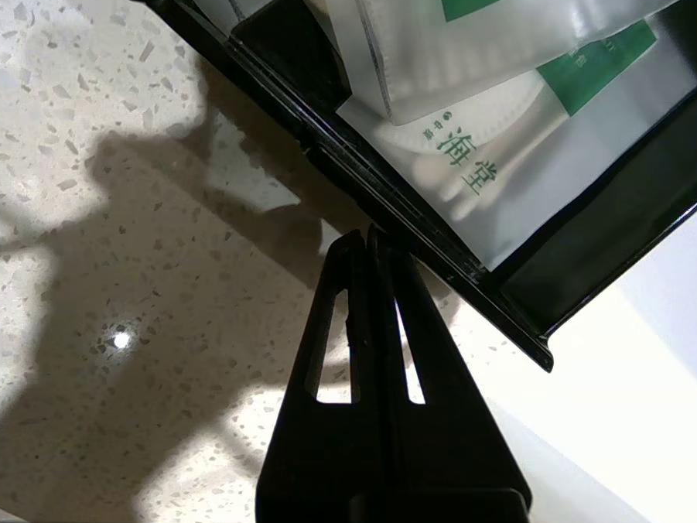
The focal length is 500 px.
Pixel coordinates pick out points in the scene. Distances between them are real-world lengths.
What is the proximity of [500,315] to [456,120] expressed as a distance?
0.174ft

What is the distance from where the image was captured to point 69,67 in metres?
0.142

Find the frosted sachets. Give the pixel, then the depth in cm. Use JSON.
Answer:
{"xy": [510, 119], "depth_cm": 13.7}

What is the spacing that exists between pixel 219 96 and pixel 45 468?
0.526ft

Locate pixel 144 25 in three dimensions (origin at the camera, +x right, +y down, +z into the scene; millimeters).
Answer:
(-58, -67, 141)

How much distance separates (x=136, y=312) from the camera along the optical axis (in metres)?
0.174

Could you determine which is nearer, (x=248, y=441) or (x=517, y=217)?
(x=517, y=217)

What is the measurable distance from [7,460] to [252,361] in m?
0.104

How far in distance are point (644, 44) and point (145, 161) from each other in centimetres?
14.2

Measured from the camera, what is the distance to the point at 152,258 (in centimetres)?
16.7

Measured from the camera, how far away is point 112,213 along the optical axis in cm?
15.9

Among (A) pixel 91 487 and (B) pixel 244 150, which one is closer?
(B) pixel 244 150

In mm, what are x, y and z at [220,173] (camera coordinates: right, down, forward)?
(-41, -28, 161)

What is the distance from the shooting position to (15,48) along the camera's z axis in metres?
0.137

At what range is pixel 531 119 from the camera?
0.137 metres

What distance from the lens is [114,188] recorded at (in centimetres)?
15.7

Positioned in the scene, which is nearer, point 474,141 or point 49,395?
point 474,141

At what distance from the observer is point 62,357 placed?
0.175 meters
